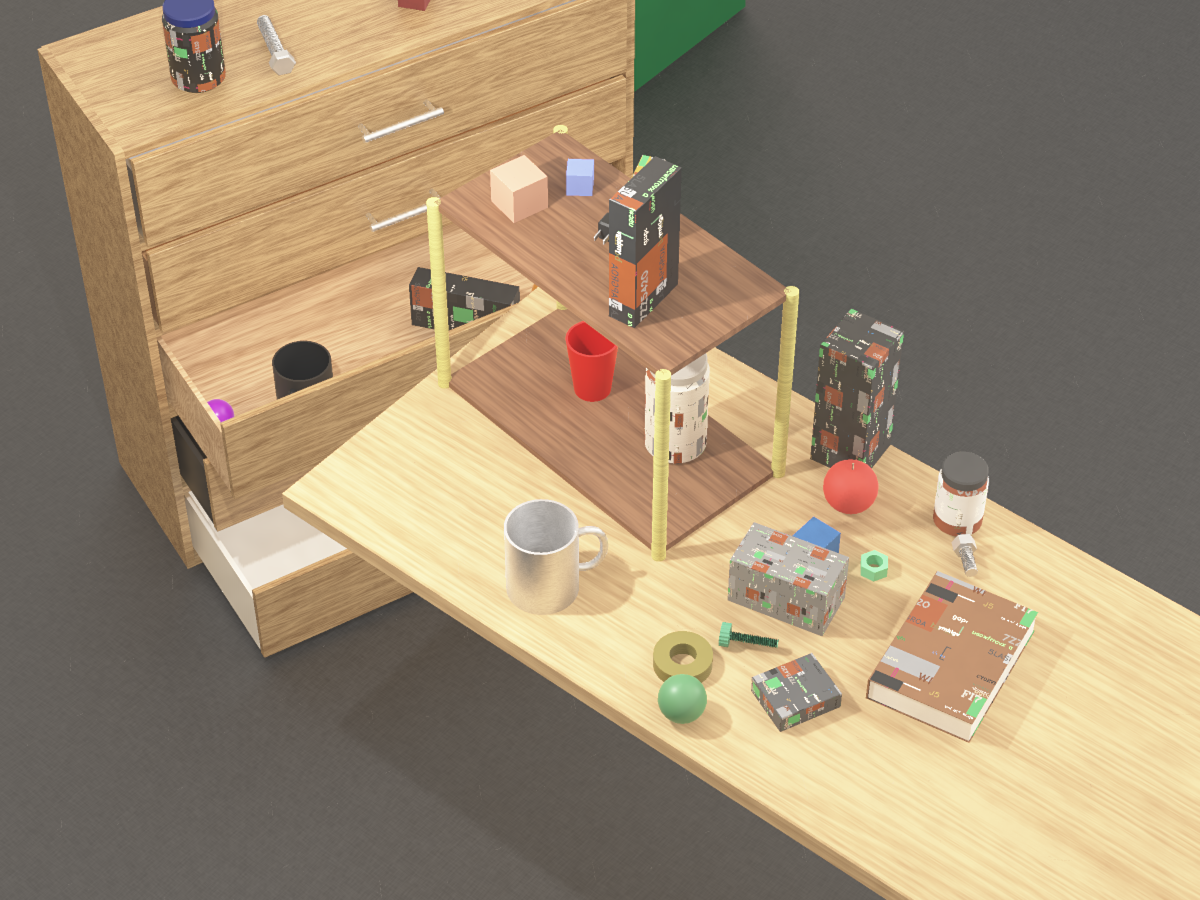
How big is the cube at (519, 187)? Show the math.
Actual size: about 7.4 cm
Endpoints: (492, 200), (546, 176)
Size in pixels = sqrt((546 - 492)^2 + (200 - 176)^2) = 59 px
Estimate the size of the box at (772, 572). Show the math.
Actual size: about 14.4 cm
Endpoints: (731, 557), (843, 599)
Size in pixels = sqrt((843 - 731)^2 + (599 - 557)^2) = 120 px
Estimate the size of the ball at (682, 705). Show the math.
Actual size: about 5.5 cm
Endpoints: (682, 674), (682, 723)
Size in pixels = 723 - 674 = 49 px
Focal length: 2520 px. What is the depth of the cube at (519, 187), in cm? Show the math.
Distance from the camera = focal length * actual size / size in pixels = 2520 * 7.4 / 59 = 316.1 cm
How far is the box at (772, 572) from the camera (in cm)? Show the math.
Distance from the camera = focal length * actual size / size in pixels = 2520 * 14.4 / 120 = 302.4 cm
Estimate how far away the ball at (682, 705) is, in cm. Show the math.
Distance from the camera = focal length * actual size / size in pixels = 2520 * 5.5 / 49 = 282.9 cm
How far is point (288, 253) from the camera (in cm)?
367.2
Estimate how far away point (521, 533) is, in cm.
302.0
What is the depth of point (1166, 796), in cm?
282.7
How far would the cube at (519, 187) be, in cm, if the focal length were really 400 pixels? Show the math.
Distance from the camera = focal length * actual size / size in pixels = 400 * 7.4 / 59 = 50.2 cm
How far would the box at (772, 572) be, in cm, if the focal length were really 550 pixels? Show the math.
Distance from the camera = focal length * actual size / size in pixels = 550 * 14.4 / 120 = 66.0 cm
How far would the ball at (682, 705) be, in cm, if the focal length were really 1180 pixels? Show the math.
Distance from the camera = focal length * actual size / size in pixels = 1180 * 5.5 / 49 = 132.4 cm
